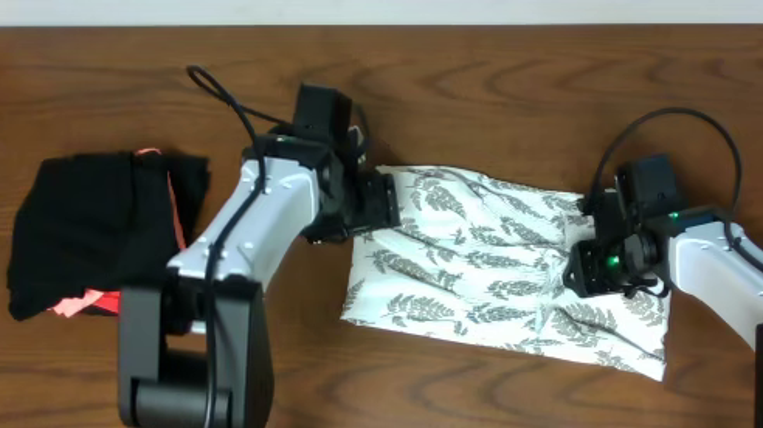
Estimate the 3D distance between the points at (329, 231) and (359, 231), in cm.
3.4
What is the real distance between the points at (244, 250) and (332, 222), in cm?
27.4
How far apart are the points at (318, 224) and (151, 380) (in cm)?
37.4
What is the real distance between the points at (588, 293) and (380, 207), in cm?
26.1
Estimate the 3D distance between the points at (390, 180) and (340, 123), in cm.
12.4
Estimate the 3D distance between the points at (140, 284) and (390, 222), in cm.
38.6
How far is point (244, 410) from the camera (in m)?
0.487
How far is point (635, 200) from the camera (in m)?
0.756
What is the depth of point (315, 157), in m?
0.639
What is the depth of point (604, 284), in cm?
83.4
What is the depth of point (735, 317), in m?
0.567
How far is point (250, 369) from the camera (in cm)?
48.9
